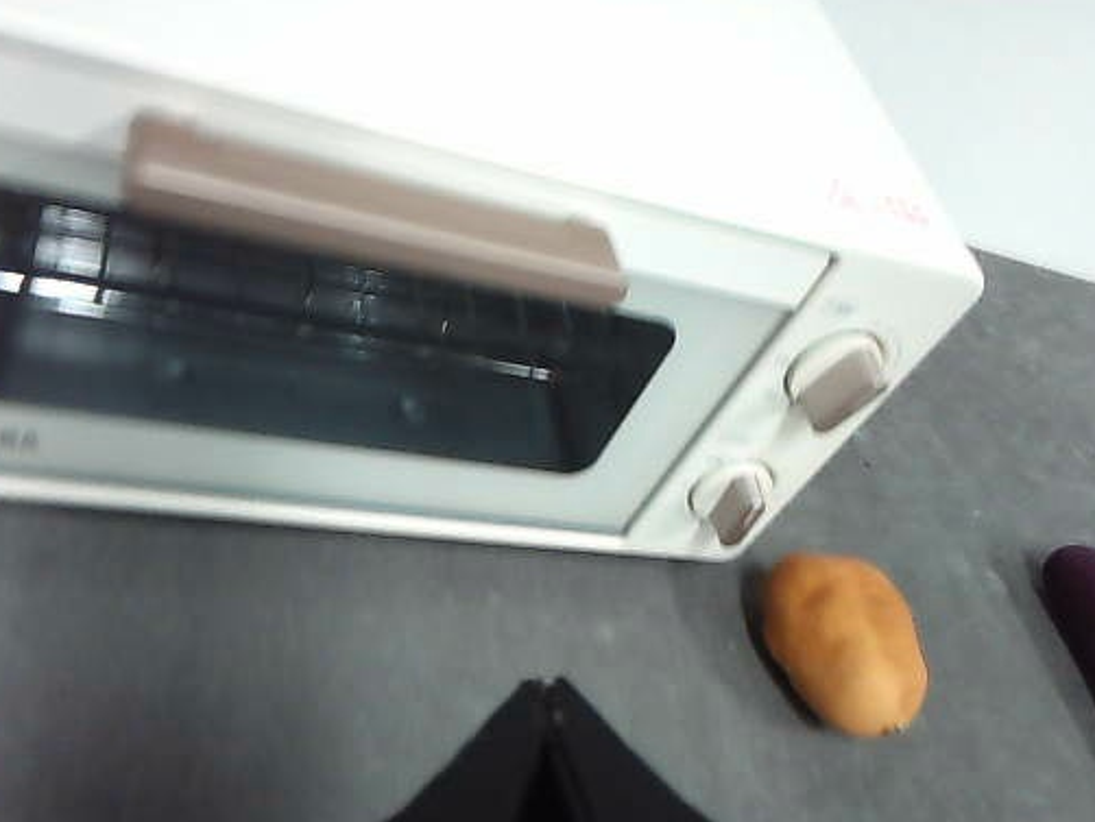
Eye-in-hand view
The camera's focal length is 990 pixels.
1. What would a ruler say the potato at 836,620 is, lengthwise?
The longest measurement of the potato at 836,620 is around 9.1 cm.
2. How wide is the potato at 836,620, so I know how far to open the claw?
For the potato at 836,620, the width is 6.4 cm.
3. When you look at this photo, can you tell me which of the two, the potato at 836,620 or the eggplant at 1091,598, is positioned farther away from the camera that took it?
Ranking the potato at 836,620 and the eggplant at 1091,598 by depth, the farther comes out as the eggplant.
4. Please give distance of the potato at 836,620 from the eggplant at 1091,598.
The straight-line distance between the potato at 836,620 and the eggplant at 1091,598 is 21.8 cm.
